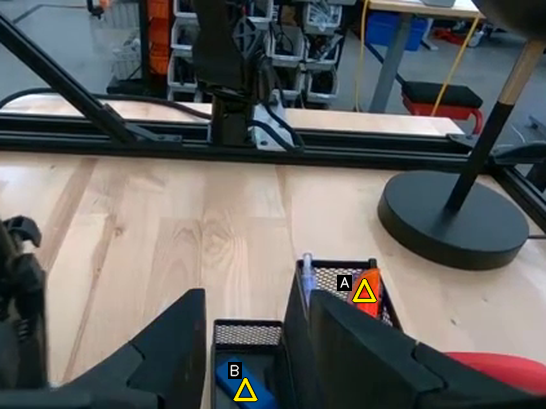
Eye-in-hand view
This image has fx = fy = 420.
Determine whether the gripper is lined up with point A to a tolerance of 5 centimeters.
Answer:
No
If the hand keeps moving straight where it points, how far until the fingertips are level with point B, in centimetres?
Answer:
~14.5 centimeters
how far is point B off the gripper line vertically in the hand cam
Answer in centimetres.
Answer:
15.3 centimeters down
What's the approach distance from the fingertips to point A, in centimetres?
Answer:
~11.9 centimeters
